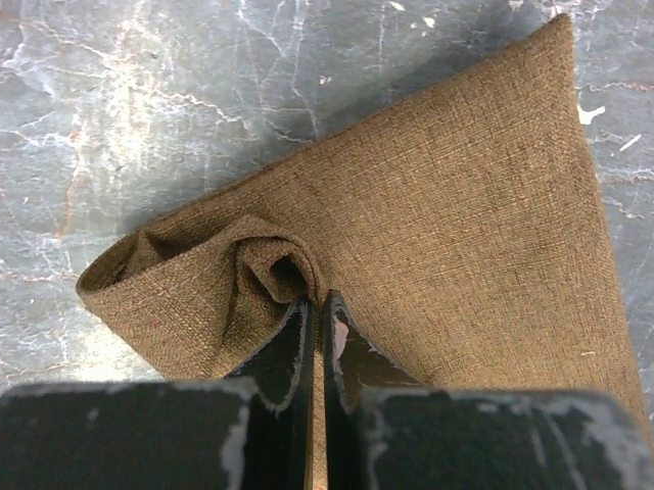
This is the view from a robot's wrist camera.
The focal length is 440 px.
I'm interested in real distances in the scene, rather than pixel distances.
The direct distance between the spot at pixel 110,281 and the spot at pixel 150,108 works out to 5.4 cm.
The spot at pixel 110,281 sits 13.7 cm from the camera.
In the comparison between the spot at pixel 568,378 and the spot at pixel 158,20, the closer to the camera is the spot at pixel 158,20.
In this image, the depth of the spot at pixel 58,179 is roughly 13.6 cm.
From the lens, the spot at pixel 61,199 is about 13.9 cm away.
